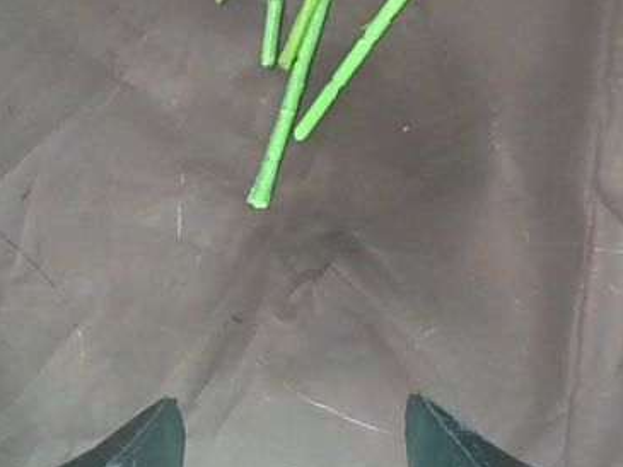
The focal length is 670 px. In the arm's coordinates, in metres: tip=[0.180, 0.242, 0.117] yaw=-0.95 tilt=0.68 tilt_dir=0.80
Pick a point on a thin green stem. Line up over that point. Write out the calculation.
Thin green stem: pixel (349, 67)
Going straight down, the gripper lands at: (335, 319)
Offset right in the image: about 0.004 m
Offset up in the image: about 0.088 m
Image right, in the arm's axes = (cos(yaw), sin(yaw)) = (cos(-0.95), sin(-0.95)) = (0.582, -0.813)
Image up, in the arm's axes = (-sin(yaw), cos(yaw)) = (0.813, 0.582)
Move = offset right * image right + offset up * image up = 0.004 * (0.582, -0.813) + 0.088 * (0.813, 0.582) = (0.074, 0.048) m
Goal = tip + move = (0.180, 0.242) + (0.074, 0.048) = (0.254, 0.290) m
Distance to move = sqrt(0.074^2 + 0.048^2) = 0.088 m
Lined up to begin with (within 0.02 m)? 0.088 >= 0.02, so no
